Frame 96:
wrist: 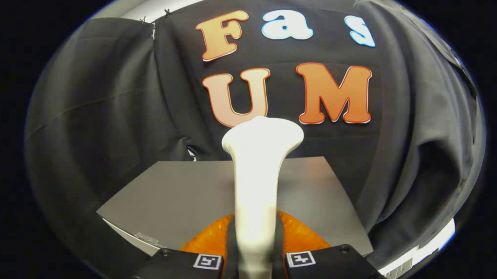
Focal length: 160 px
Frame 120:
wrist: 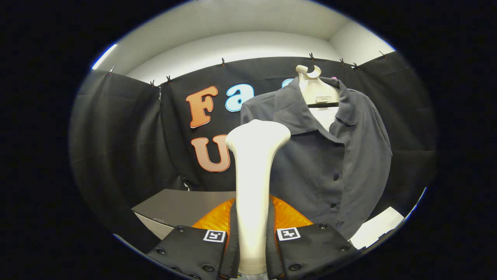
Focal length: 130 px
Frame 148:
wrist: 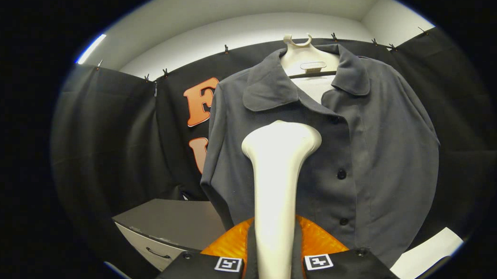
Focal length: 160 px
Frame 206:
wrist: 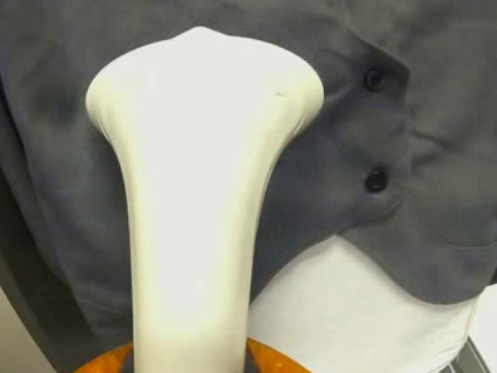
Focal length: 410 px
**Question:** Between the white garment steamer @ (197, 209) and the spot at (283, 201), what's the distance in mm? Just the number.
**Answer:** 151

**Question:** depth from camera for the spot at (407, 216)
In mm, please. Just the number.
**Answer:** 285

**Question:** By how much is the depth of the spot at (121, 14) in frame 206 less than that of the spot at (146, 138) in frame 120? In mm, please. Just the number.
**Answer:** 568

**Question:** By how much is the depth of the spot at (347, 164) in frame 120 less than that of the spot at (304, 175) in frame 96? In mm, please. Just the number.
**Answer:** 99

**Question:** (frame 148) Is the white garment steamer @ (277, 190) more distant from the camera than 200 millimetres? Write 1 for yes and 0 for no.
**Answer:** 0

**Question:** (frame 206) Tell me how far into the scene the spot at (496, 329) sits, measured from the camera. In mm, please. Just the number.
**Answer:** 663

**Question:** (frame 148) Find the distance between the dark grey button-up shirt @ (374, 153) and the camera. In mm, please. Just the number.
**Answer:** 189

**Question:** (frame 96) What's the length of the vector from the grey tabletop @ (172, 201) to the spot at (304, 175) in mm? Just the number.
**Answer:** 305

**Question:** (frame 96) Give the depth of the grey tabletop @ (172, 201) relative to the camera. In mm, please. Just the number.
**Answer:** 292

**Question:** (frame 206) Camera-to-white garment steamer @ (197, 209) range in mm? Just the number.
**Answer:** 124

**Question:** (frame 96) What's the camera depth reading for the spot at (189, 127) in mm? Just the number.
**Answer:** 940

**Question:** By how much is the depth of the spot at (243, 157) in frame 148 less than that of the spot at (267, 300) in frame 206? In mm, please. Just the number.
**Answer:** 49

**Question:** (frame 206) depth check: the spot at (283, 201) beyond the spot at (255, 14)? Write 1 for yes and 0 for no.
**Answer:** 1

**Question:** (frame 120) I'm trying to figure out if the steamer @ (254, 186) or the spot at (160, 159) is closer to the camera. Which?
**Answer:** steamer @ (254, 186)

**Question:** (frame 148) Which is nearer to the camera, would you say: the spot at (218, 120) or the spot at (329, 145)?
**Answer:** spot at (329, 145)

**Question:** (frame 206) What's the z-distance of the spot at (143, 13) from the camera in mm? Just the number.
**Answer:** 213

